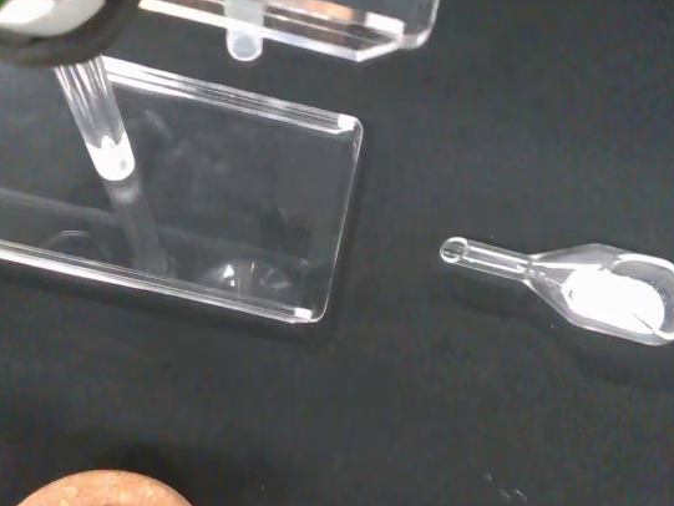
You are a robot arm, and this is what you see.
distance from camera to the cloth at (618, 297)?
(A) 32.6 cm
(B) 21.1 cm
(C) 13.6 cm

(A)

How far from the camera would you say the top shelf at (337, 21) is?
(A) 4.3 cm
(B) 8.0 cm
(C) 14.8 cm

(C)

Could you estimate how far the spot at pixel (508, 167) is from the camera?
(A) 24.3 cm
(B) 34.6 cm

(B)

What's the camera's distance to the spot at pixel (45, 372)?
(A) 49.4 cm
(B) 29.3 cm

(B)

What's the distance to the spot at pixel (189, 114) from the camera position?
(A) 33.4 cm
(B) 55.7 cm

(A)

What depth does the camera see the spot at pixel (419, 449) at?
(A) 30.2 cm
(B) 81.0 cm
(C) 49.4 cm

(A)

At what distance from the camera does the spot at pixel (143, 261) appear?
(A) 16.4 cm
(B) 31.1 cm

(B)

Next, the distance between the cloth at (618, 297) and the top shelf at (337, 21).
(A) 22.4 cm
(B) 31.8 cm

(A)

